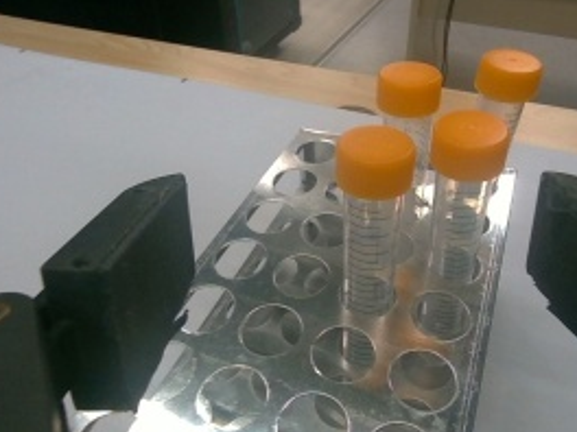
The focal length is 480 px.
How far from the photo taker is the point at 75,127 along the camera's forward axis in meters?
0.389

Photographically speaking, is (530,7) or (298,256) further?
(530,7)

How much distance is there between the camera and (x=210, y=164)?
33.9cm

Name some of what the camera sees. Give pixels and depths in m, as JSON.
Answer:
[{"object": "rack", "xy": [302, 382], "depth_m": 0.136}]

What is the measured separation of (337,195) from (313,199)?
0.040 feet

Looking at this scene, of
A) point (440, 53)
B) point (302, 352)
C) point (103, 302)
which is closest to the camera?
point (103, 302)

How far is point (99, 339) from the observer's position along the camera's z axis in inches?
2.90

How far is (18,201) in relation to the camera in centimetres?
32.4

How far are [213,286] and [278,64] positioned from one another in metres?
0.378

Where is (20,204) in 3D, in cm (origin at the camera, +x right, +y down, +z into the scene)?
(-17.2, -0.8, 32.1)

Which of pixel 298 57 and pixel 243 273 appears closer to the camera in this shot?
pixel 243 273

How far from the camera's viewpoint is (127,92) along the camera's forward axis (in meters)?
0.426

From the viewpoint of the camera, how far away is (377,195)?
12.1 centimetres

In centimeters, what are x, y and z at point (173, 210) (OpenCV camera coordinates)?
(-2.2, -0.1, 9.2)

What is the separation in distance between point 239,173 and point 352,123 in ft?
0.329

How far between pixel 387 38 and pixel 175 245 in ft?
7.443

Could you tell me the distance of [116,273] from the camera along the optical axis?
0.240ft

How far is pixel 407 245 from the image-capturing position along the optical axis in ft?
0.556
